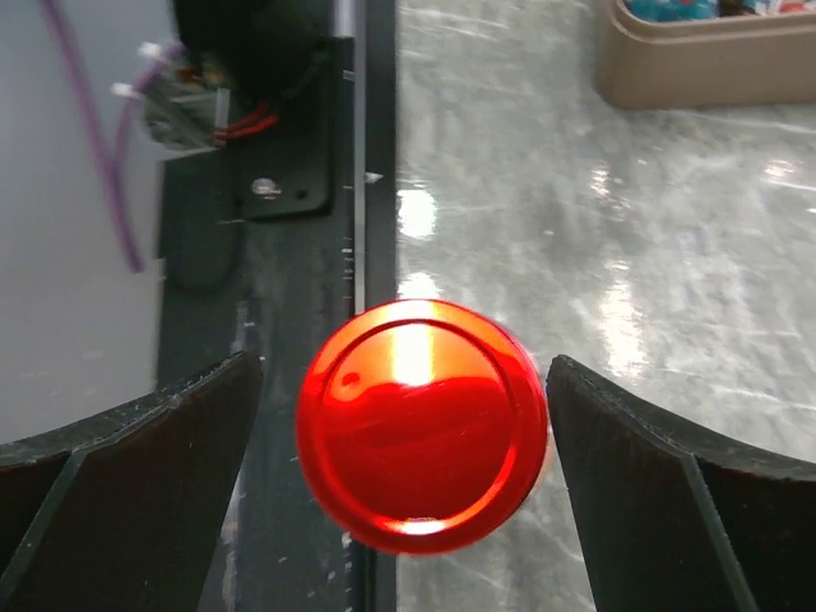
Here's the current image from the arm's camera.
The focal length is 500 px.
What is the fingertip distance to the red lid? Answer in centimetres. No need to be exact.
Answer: 3 centimeters.
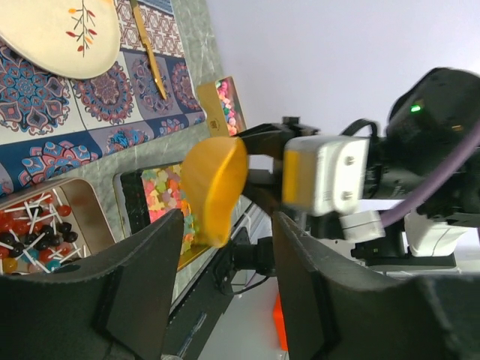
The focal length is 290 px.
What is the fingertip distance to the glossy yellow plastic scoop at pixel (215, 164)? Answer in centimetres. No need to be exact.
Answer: 6 centimeters.
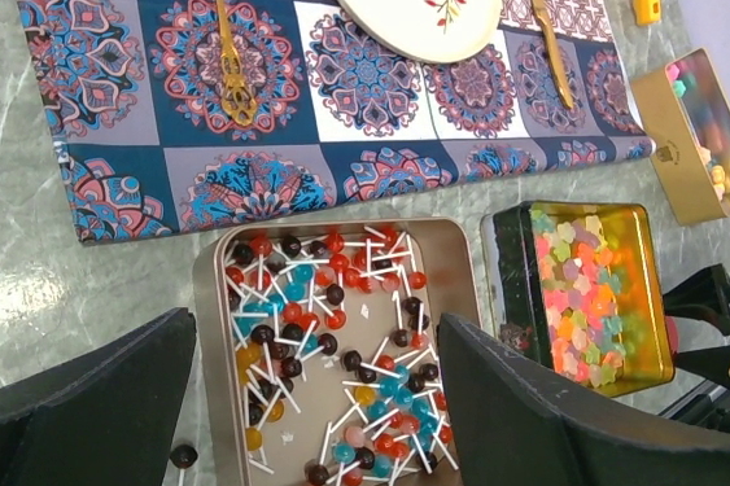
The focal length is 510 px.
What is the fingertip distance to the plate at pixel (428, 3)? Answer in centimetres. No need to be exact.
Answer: 40 centimeters.
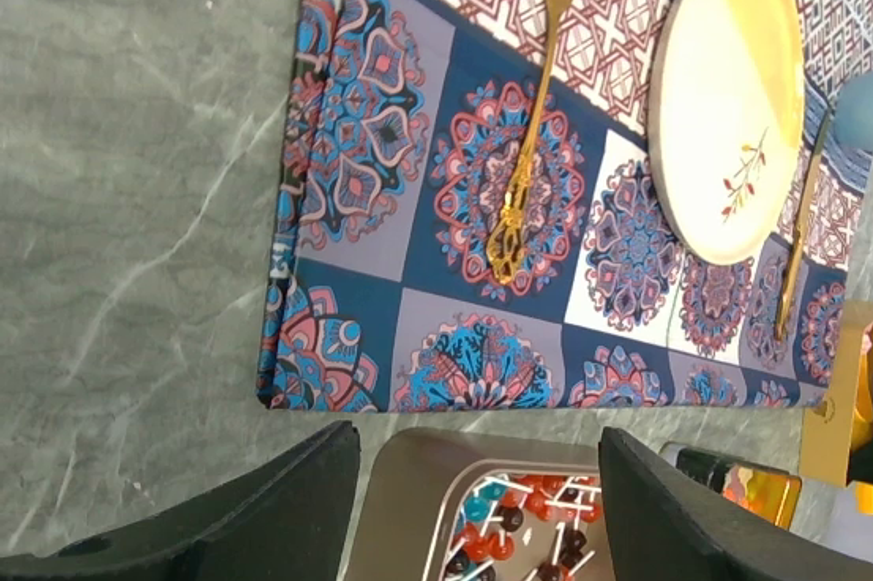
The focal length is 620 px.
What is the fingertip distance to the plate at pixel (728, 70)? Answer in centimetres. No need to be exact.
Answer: 38 centimeters.
